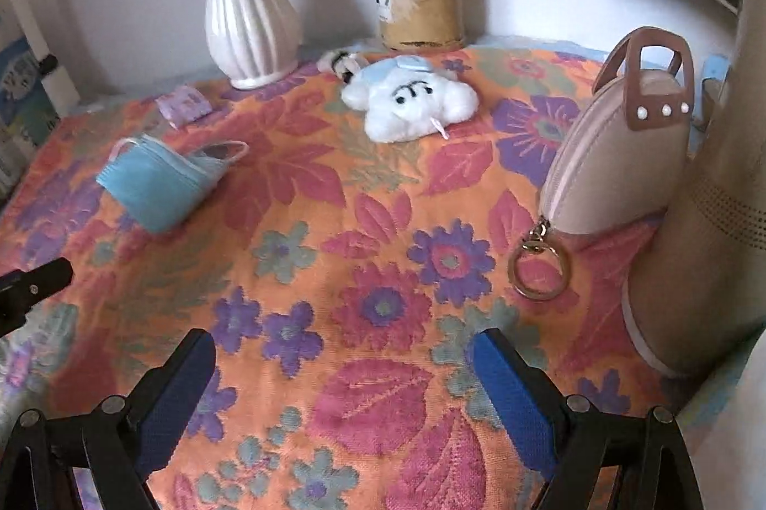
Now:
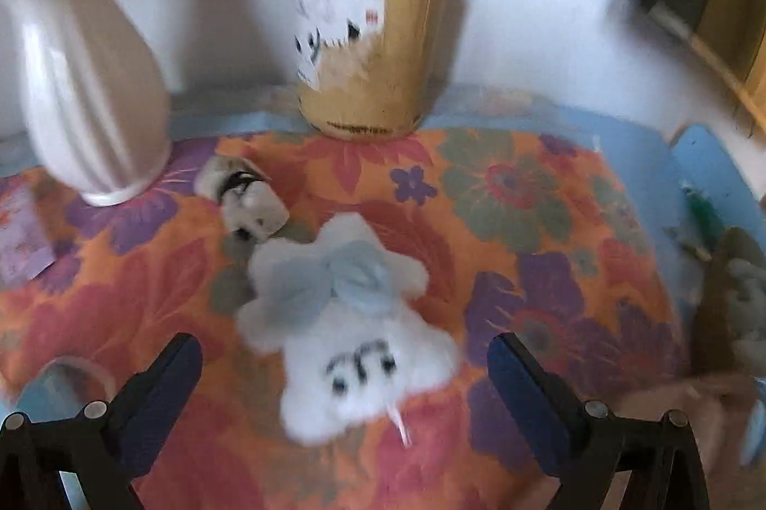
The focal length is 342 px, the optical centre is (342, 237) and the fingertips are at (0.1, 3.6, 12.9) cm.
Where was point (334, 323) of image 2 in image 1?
[397, 75]
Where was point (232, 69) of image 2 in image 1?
[336, 28]
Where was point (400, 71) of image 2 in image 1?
[438, 4]
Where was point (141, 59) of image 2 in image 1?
[287, 1]
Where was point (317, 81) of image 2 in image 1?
[390, 17]
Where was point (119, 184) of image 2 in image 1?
[265, 71]
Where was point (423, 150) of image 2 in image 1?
[464, 53]
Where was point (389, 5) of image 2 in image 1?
out of view
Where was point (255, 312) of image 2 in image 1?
[352, 84]
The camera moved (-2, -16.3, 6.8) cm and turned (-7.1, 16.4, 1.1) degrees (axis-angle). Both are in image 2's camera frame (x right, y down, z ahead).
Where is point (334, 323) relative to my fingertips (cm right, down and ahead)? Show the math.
Match in image 1: (397, 75)
Lens distortion: too large to triangulate
Depth by eye ≈ 12.3 cm
Right of the camera = (x − centre x) × depth / focal length = (334 − 342) × 12.3 / 342 = -0.3 cm
Down from the camera = (y − centre y) × depth / focal length = (323 − 237) × 12.3 / 342 = 3.1 cm
From the fingertips = (right, down, depth) − fingertips = (-0.3, 3.1, 12.3) − (0.1, 3.6, 12.9) = (-0.4, -0.5, -0.6) cm
Between the fingers? yes
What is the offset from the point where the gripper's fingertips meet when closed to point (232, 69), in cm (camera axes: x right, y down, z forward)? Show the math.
Match in image 1: (336, 28)
Lens distortion: too large to triangulate
Depth by eye ≈ 25.0 cm
Right of the camera ≈ -9.2 cm
Down from the camera ≈ -14.1 cm
From the fingertips = (right, down, depth) − fingertips = (-9.2, -14.1, 25.0) − (0.1, 3.6, 12.9) = (-9.3, -17.7, 12.1) cm
Between the fingers? no
